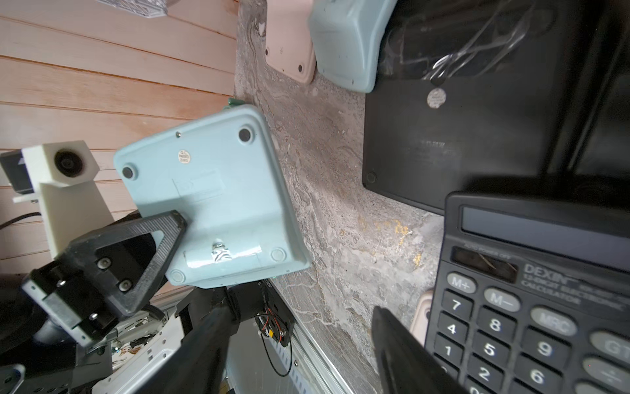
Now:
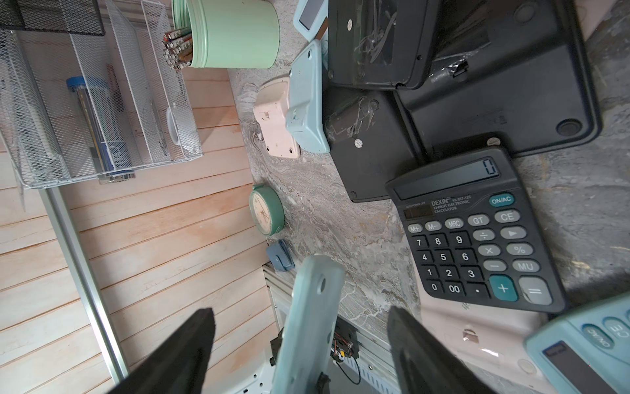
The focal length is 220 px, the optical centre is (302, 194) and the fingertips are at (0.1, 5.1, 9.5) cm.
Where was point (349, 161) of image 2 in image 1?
[394, 124]
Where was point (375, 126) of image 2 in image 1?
[500, 76]
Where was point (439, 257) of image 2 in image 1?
[482, 345]
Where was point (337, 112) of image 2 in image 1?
[429, 14]
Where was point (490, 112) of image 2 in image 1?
out of view
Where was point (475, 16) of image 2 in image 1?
out of view
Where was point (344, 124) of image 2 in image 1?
[429, 48]
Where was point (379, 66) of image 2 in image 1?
out of view
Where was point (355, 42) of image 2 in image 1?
out of view
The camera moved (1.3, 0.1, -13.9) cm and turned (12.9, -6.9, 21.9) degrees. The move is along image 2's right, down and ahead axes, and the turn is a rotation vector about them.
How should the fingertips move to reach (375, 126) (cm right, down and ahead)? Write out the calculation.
In image 1: (500, 76)
Lens distortion: small
Without the rotation = (500, 76) rotated by (-12.9, 6.9, -21.9) degrees = (472, 59)
Parallax in x = 472 - 375 = 97 px
Pixels from centre = 472 - 302 = 170 px
Depth = (focal length * move right - pixels from centre * move ahead) / parallax = (220 * 1.3 - 170 * (-13.9)) / 97 = (286 - (-2363)) / 97 = 2649 / 97 = 27.3 cm
Right of the camera ≈ 9.1 cm
Down from the camera ≈ -7.8 cm
Offset = (right, down, depth) - fingertips = (9.1, -7.8, 27.3) - (0.1, 5.1, 9.5) = (9.0, -12.9, 17.8) cm
If I closed now, would that point be between the fingertips? no
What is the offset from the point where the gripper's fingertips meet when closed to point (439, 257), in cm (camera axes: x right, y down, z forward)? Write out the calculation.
In image 1: (482, 345)
Lens distortion: small
Without the rotation = (482, 345) rotated by (-12.9, 6.9, -21.9) degrees = (644, 343)
Parallax in x = 644 - 439 = 205 px
Pixels from centre = 644 - 302 = 342 px
Depth = (focal length * move right - pixels from centre * move ahead) / parallax = (220 * 1.3 - 342 * (-13.9)) / 205 = (286 - (-4753.8)) / 205 = 5039.8 / 205 = 24.6 cm
Right of the camera ≈ 15.4 cm
Down from the camera ≈ 6.6 cm
Offset = (right, down, depth) - fingertips = (15.4, 6.6, 24.6) - (0.1, 5.1, 9.5) = (15.3, 1.5, 15.1) cm
If I closed now, would that point be between the fingertips? no
